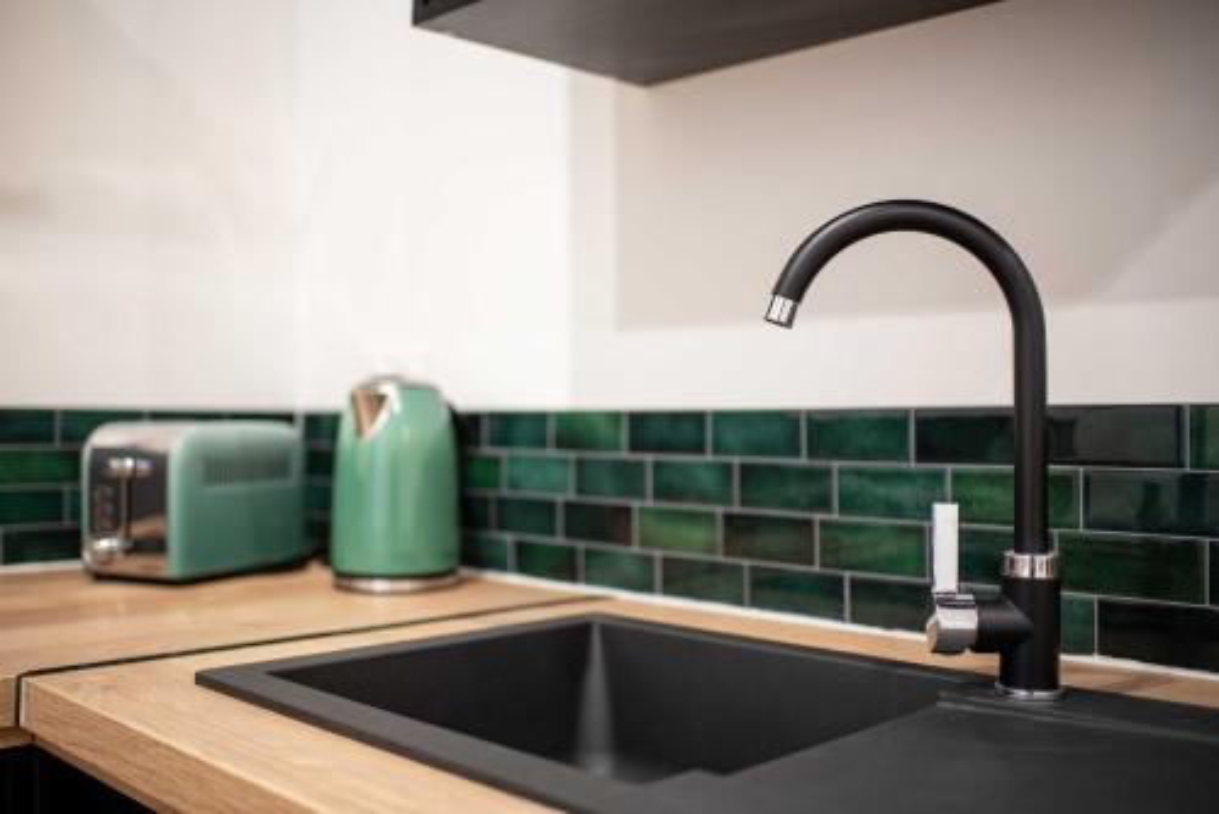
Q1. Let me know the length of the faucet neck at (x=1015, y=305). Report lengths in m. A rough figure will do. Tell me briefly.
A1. 0.3 meters.

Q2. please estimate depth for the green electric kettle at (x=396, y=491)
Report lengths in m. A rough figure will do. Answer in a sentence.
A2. I'd say 1.7 meters.

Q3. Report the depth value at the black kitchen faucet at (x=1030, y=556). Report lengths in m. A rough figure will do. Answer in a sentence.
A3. It's about 1.2 meters away.

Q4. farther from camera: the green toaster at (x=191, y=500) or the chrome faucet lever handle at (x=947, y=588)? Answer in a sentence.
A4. The green toaster is further away.

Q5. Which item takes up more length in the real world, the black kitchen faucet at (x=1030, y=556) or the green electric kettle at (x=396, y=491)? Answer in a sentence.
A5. The bigger one is the black kitchen faucet.

